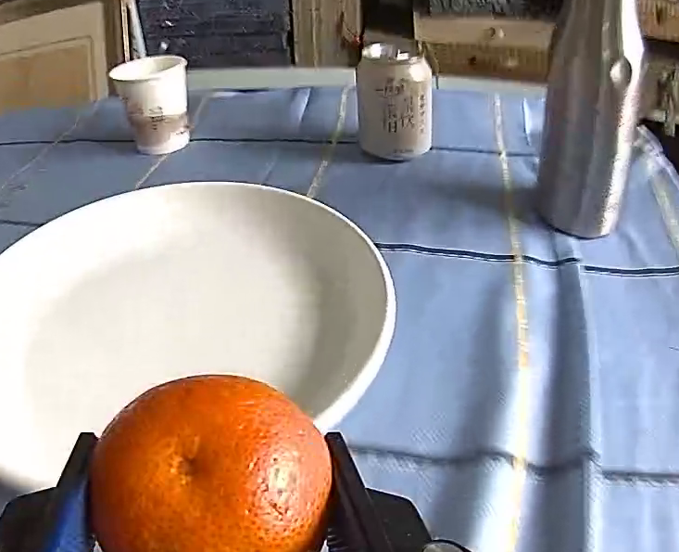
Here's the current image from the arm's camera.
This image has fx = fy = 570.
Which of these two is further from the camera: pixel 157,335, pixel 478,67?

pixel 478,67

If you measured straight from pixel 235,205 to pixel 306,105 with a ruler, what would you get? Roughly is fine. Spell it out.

two hundred forty-one millimetres

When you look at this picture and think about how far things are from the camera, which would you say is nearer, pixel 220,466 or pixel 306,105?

pixel 220,466

